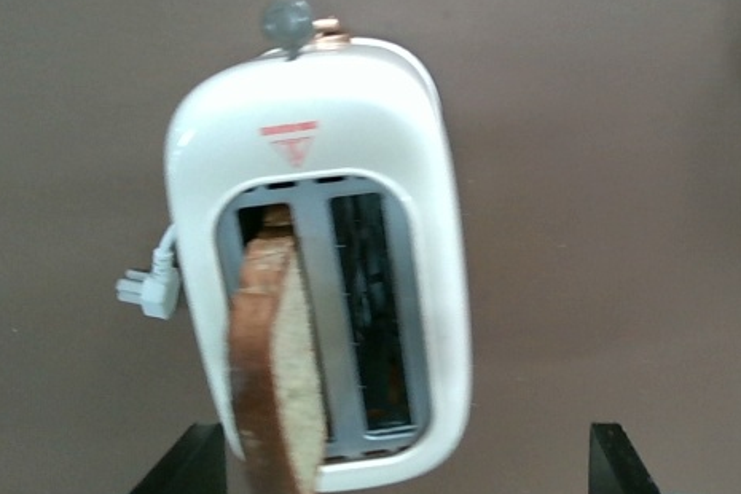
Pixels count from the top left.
To be level with the bread slice, the gripper must still advance 6.2 cm.
The gripper is lined up with the bread slice once it moves 5.5 cm to the left and 0.6 cm up.
